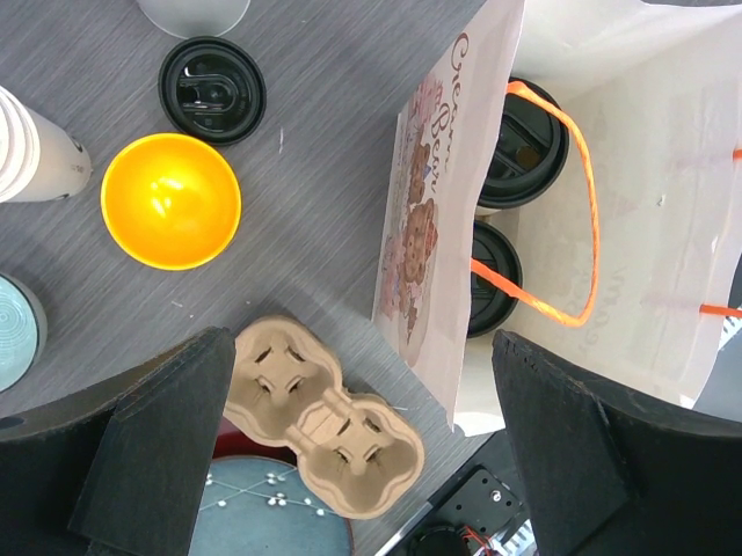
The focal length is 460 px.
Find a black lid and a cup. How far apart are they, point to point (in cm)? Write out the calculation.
Black lid: at (212, 86), depth ≈ 38.0 cm
Cup: at (181, 17), depth ≈ 37.4 cm
Difference across the image ≈ 6.0 cm
Depth difference = 38.0 - 37.4 = 0.6 cm
Total distance = sqrt(difference across the image^2 + depth difference^2) = sqrt(6.0^2 + 0.6^2) = 6.0 cm
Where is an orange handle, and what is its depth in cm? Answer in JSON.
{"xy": [516, 87], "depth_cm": 19.0}
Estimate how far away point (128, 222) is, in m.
0.380
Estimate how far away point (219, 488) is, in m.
0.444
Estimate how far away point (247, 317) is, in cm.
44.8
